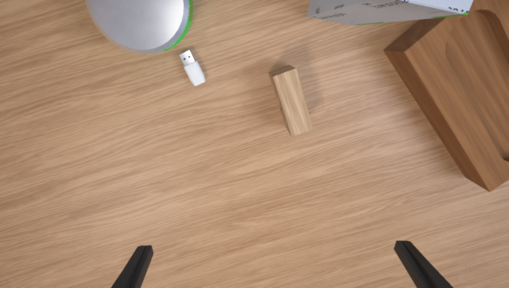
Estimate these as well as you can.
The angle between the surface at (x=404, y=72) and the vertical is 0 degrees.
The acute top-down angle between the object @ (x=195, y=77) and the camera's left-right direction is 67 degrees.
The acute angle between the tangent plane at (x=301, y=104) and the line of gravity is 90 degrees.
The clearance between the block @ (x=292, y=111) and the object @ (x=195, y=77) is 6.7 cm.
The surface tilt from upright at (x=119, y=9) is 90 degrees.
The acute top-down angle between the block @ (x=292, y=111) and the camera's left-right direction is 71 degrees.
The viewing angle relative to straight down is 22 degrees.
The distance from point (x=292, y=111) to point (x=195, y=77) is 10.3 cm.
